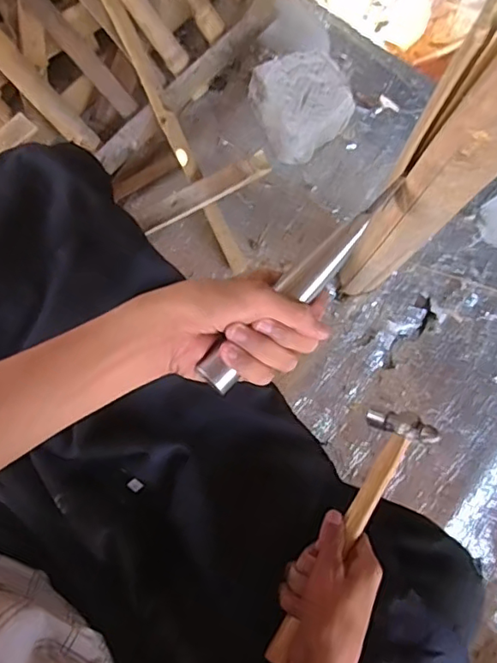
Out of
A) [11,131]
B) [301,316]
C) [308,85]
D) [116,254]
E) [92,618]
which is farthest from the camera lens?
[308,85]

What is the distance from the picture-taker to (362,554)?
51.4cm

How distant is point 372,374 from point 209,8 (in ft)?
1.850

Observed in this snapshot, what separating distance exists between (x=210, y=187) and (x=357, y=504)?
444 mm

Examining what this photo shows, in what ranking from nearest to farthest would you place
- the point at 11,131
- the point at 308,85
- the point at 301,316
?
1. the point at 301,316
2. the point at 11,131
3. the point at 308,85

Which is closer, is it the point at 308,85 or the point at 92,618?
the point at 92,618

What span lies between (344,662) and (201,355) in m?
0.269

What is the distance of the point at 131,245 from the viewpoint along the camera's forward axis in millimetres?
560

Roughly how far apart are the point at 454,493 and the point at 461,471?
1.16 inches

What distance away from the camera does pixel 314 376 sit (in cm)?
75.0

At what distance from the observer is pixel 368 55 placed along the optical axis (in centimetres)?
91.2

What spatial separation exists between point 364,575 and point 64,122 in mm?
643

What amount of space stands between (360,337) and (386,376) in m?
0.062

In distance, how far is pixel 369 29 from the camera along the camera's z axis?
1.535 m

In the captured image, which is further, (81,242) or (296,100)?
(296,100)

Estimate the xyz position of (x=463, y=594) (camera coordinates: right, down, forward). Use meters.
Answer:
(0.201, 0.246, 0.535)

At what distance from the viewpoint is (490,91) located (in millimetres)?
315

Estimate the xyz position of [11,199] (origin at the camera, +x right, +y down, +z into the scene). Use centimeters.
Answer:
(-21.7, -12.1, 52.0)

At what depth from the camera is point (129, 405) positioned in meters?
0.550

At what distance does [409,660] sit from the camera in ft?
1.616

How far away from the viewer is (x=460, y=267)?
81.4cm

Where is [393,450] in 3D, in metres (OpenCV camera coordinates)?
(0.146, 0.119, 0.573)
